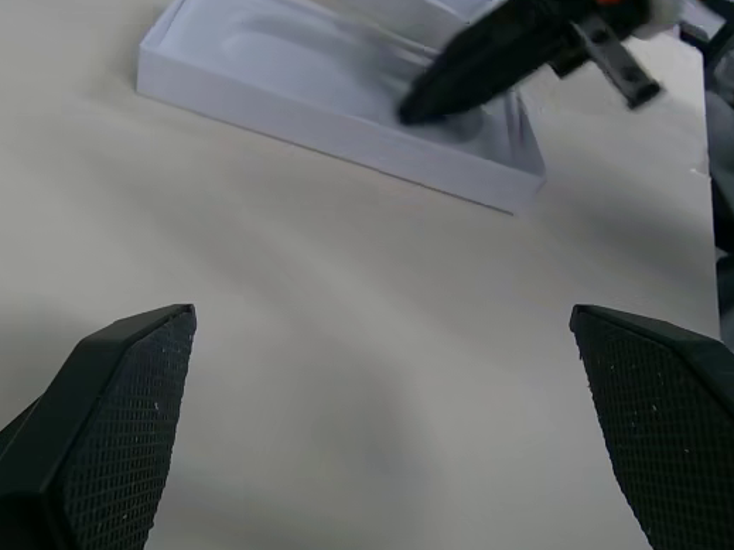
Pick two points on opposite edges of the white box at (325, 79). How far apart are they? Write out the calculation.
Actual span ~ 17.6 cm
Opposite edges: (158, 24), (539, 151)
Span in the image = sqrt((539 - 158)**2 + (151 - 24)**2) = 402 px
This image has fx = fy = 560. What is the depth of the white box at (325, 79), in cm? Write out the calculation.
Depth = focal length * actual span / span in the image = 560 * 17.6 / 402 = 24.5 cm
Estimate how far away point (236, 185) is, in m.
0.20
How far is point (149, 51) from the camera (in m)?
0.20
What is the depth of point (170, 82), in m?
0.21
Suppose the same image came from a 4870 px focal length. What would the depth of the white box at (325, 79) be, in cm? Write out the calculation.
Depth = focal length * actual span / span in the image = 4870 * 17.6 / 402 = 213.2 cm
